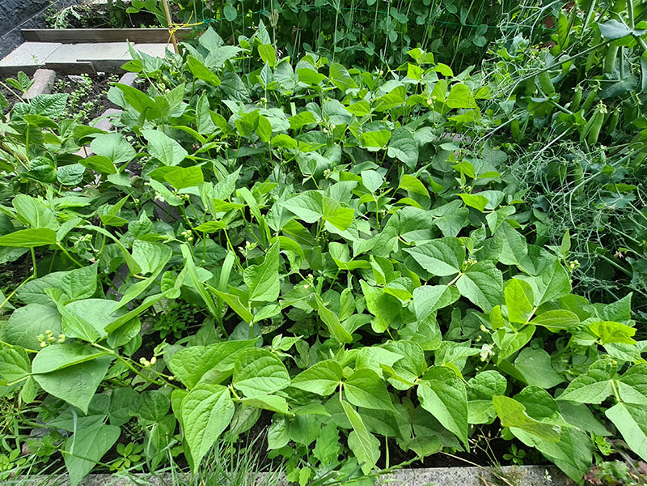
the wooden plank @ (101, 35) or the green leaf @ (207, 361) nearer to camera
the green leaf

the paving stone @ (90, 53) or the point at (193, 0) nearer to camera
the point at (193, 0)

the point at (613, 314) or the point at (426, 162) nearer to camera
the point at (613, 314)

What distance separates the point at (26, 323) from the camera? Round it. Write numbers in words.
seventy centimetres

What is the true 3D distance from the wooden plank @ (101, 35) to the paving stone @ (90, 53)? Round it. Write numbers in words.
fifteen centimetres

